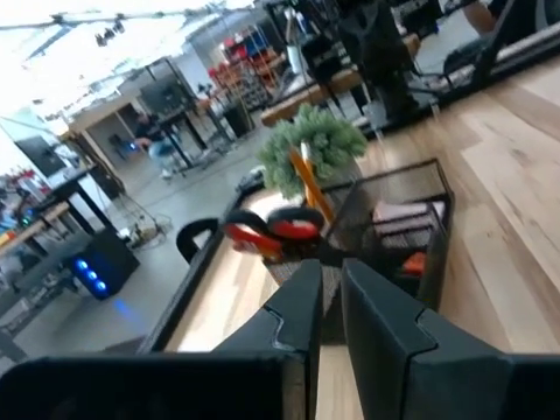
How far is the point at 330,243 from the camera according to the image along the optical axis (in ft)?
0.997

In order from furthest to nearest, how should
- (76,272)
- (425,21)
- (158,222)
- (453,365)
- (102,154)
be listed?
(102,154), (158,222), (76,272), (425,21), (453,365)

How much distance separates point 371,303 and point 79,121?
5760mm

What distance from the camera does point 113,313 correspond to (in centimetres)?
321.5

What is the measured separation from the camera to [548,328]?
241 millimetres

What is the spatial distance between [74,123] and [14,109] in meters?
0.655

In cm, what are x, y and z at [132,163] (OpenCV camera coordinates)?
(-211.8, -66.4, 558.6)

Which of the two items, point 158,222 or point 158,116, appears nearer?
point 158,222

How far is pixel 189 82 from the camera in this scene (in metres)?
5.497

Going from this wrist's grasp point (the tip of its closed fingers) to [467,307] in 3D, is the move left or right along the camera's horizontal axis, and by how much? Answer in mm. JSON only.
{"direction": "right", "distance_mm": 131}

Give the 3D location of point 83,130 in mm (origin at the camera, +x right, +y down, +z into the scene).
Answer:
(-2571, -1049, 5112)

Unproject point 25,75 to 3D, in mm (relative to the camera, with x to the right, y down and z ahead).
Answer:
(-2984, -1582, 4604)

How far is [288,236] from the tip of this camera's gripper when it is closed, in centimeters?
15.0

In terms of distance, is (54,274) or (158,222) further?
(158,222)

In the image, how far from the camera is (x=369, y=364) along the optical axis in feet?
0.250

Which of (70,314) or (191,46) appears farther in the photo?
(191,46)

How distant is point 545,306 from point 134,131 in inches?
227.55

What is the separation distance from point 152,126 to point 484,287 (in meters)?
5.748

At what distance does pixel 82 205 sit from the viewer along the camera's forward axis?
4221 millimetres

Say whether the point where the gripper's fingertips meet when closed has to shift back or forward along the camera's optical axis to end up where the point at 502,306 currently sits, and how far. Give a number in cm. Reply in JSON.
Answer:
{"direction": "forward", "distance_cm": 16.4}

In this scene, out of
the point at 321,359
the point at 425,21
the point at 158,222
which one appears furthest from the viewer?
the point at 158,222

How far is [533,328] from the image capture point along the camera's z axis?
0.809 ft

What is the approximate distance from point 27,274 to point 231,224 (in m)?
3.823

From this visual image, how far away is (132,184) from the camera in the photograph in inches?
215.77

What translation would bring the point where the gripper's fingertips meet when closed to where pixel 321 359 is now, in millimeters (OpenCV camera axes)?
(20, 112, 221)

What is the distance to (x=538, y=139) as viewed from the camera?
16.89 inches

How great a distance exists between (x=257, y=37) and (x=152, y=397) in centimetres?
589.6
